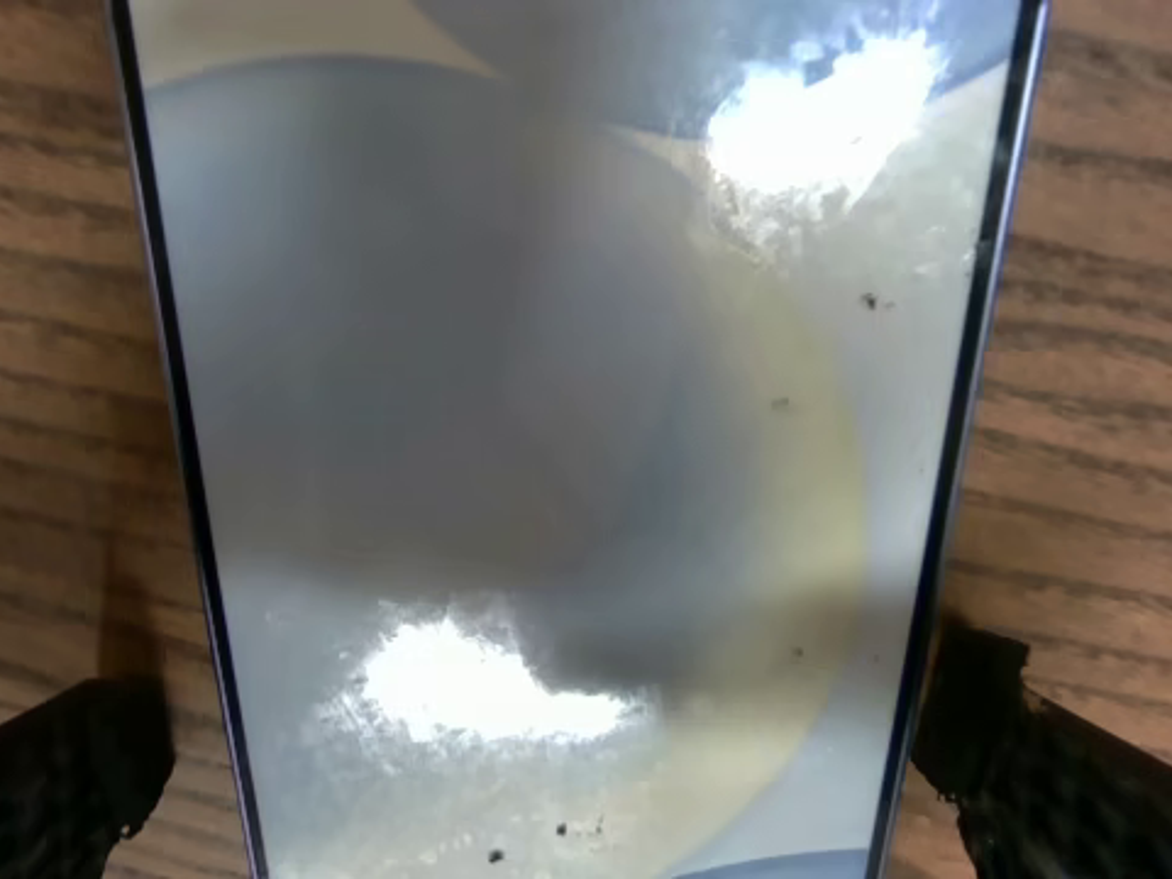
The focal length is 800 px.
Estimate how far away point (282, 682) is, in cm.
8.9
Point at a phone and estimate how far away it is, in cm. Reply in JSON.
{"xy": [577, 242], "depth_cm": 7.2}
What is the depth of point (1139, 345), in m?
0.081
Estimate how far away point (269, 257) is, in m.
0.073
